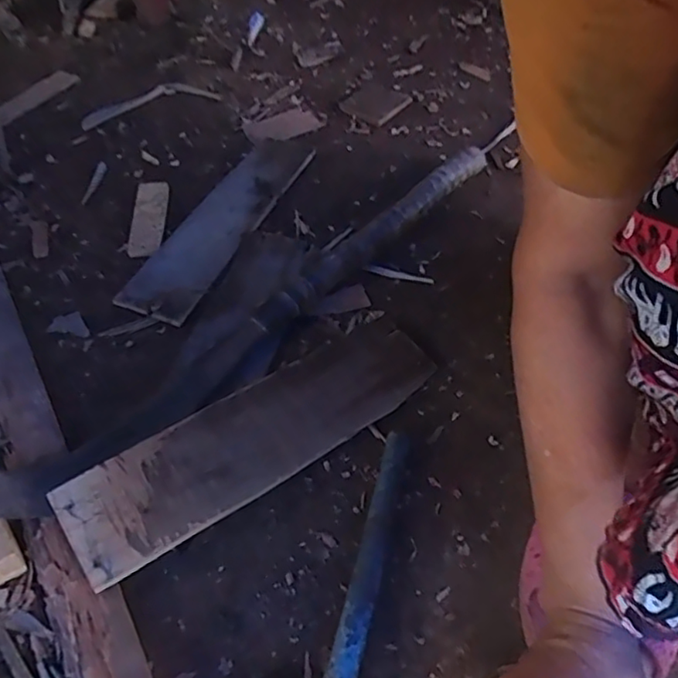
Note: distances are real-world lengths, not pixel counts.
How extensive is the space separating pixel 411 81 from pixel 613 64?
2.397 feet

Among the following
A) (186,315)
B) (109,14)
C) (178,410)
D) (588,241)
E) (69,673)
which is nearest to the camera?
(588,241)

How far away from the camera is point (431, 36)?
1.001 meters

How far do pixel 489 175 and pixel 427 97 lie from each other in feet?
0.617

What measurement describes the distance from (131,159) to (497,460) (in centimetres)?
60.3

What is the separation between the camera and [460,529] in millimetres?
470

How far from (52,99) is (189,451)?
0.693 metres

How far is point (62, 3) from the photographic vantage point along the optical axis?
1.100 metres

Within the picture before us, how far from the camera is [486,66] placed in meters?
0.943

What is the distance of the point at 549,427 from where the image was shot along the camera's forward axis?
0.359 m

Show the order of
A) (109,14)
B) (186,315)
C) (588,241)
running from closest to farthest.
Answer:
(588,241)
(186,315)
(109,14)

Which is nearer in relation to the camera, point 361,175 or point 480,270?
point 480,270

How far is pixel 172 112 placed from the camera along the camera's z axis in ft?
2.831

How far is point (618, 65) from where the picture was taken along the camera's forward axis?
0.236 meters

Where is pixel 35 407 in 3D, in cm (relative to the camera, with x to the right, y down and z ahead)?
(-26.5, 6.0, 50.8)

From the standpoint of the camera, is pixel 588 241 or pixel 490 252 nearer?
pixel 588 241

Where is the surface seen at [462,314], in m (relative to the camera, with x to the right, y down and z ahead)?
(0.125, -0.025, 0.616)

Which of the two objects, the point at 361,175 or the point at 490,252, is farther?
the point at 361,175

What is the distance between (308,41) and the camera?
0.999 m

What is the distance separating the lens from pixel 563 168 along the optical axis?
0.956 feet

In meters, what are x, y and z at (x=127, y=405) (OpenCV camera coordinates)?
(-0.186, 0.058, 0.514)

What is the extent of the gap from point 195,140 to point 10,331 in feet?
1.268

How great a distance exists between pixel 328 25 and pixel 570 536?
0.963 meters
